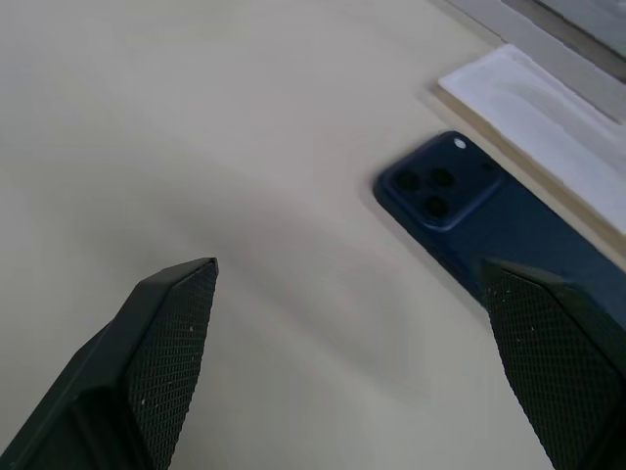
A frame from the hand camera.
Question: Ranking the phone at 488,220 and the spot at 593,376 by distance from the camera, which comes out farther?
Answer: The phone at 488,220.

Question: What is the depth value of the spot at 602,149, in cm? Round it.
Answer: About 25 cm.

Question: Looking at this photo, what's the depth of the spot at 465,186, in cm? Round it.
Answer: About 20 cm.

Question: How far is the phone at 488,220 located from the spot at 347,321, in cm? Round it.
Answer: About 10 cm.

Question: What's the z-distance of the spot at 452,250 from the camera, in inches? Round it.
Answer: About 7 in.

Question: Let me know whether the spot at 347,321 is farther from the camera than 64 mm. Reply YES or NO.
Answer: YES.

